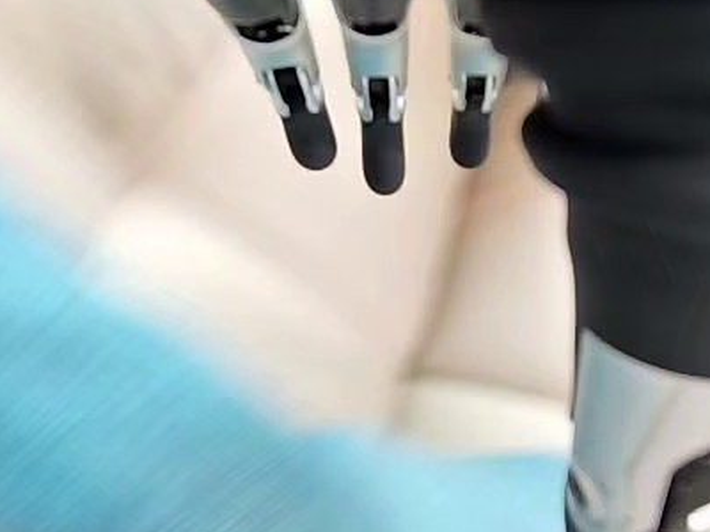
<question>please estimate depth for the point at (705, 529)
[m] Digits only.</question>
<answer>0.084</answer>
<question>What's the camera's distance to the point at (655, 243), in m? Digits only.</question>
<answer>0.057</answer>
<question>Camera-to-point at (139, 172) range, in m? Digits only.</question>
<answer>0.286</answer>
<question>How far into the scene is the point at (666, 316), counting from the camera, in m? Digits only.</question>
<answer>0.062</answer>
